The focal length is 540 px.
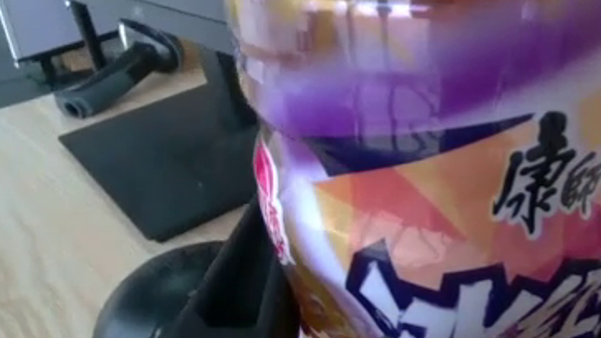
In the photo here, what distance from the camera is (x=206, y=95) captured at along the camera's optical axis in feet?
1.76

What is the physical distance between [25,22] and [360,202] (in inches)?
40.26

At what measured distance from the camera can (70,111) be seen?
570mm

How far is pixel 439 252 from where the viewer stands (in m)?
0.07

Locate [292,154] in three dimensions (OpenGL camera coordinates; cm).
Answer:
(-0.1, 0.2, -7.0)

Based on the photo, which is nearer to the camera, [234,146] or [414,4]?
[414,4]

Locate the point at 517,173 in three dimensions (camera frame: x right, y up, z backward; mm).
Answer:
(25, 0, -59)

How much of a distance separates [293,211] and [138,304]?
21.4 centimetres

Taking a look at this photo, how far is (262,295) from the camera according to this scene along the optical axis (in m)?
0.09

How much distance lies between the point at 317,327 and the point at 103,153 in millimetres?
408

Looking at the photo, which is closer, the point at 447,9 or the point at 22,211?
the point at 447,9

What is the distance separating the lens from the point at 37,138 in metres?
0.54

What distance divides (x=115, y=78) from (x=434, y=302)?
566mm

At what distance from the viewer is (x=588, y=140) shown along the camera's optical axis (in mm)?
58

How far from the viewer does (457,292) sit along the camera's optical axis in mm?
67

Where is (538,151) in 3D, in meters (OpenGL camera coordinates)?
(0.027, 0.002, -0.058)

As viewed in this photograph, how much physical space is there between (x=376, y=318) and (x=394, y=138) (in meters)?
0.03

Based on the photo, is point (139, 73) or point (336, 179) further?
point (139, 73)

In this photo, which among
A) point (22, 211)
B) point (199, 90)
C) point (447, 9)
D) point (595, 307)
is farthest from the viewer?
point (199, 90)

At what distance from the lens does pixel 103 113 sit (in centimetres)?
57.2

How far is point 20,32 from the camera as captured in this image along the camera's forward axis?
37.80 inches

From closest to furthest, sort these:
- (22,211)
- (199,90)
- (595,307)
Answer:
(595,307) < (22,211) < (199,90)
